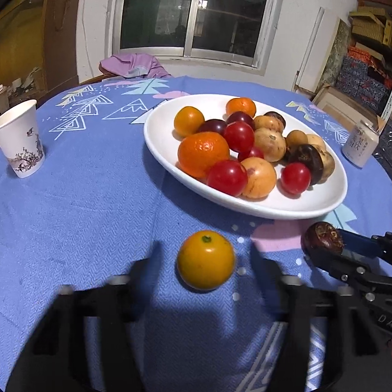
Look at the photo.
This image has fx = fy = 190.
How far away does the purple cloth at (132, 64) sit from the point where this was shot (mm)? 785 millimeters
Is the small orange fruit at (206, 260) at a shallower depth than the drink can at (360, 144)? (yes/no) yes
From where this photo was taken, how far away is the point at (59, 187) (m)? 0.160 meters
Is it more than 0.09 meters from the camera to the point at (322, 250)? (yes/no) yes
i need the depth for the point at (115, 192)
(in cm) 16.3 centimeters
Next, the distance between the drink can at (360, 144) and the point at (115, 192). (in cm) 41.4 centimeters
